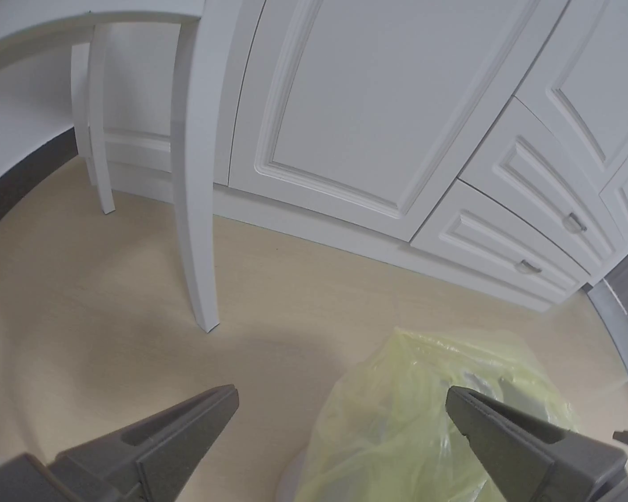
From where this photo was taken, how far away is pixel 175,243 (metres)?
0.415 metres
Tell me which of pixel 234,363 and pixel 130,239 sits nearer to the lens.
pixel 234,363
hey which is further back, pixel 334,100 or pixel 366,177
pixel 366,177
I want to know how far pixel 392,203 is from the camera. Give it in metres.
0.438 metres
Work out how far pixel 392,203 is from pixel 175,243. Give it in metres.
0.426 metres
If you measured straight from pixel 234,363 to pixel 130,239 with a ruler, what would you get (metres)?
0.316 metres
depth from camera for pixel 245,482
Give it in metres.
0.186 metres
